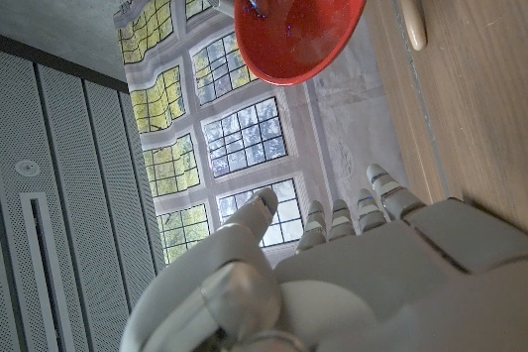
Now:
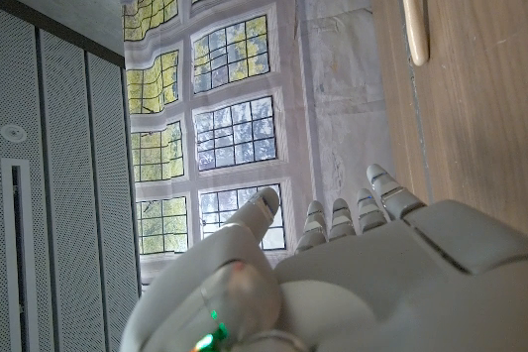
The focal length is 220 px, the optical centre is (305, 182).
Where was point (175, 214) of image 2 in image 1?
[196, 222]
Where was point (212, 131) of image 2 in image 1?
[222, 138]
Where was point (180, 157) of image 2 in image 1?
[194, 167]
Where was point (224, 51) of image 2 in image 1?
[224, 60]
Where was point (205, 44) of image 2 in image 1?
[204, 56]
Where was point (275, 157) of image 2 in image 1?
[285, 154]
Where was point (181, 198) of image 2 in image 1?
[200, 206]
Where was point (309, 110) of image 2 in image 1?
[312, 105]
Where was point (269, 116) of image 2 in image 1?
[275, 116]
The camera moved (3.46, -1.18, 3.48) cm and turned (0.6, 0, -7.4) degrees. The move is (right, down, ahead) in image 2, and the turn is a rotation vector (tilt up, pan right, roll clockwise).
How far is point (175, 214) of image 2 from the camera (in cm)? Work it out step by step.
Match in image 1: (196, 222)
Lens distortion: small
Corrected for the turn = (196, 222) rotated by (-0.6, 0, 7.4) degrees = (191, 210)
Disparity in x = 191 - 175 = 16 px
Pixels from centre = 191 - 305 = -114 px
Depth = (focal length * move right - pixels from centre * move ahead) / disparity = (220 * 3.46 - (-114) * 3.48) / 16 = (761.2 - (-396.72)) / 16 = 1157.92 / 16 = 72.4 cm
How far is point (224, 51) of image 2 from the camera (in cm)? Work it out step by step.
Match in image 1: (224, 60)
Lens distortion: small, but non-square pixels can throw off triangulation
Estimated depth: about 66.5 cm
